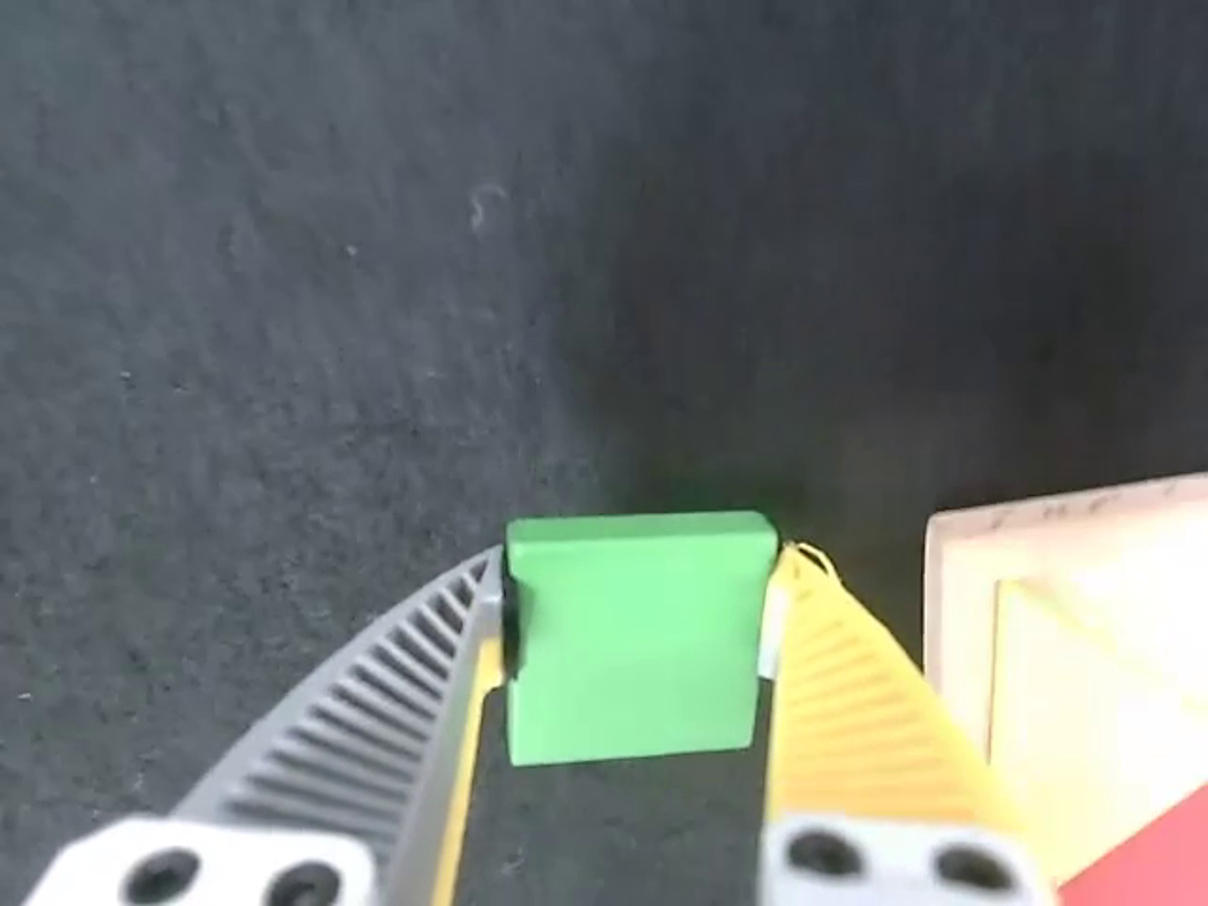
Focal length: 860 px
the green square camera range:
13 cm.
the green square width (real):
4 cm.
